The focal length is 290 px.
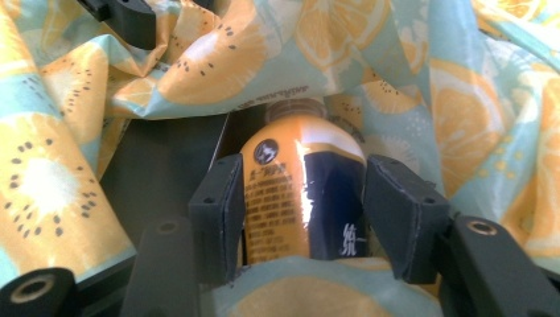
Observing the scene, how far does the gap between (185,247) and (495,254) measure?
0.066 meters

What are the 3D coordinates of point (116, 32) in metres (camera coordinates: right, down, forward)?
(-0.076, -0.058, 0.132)

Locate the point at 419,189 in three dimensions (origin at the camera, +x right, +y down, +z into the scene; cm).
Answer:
(3.9, 0.9, 7.9)

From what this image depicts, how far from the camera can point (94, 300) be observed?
6.1 cm

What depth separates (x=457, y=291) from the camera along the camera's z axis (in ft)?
0.217

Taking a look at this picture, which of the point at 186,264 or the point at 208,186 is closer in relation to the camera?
the point at 186,264

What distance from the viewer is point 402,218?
79 mm

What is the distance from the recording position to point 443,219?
73 millimetres

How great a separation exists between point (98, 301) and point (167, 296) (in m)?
0.023

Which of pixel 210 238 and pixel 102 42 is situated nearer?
pixel 210 238

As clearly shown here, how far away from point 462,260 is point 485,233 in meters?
0.010

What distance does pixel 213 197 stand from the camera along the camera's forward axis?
0.072m

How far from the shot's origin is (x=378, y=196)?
0.091 meters

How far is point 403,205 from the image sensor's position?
0.079 meters

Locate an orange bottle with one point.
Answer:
(289, 192)

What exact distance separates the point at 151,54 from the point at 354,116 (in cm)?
11.8

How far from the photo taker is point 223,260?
7.2 centimetres

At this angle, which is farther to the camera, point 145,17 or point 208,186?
point 145,17
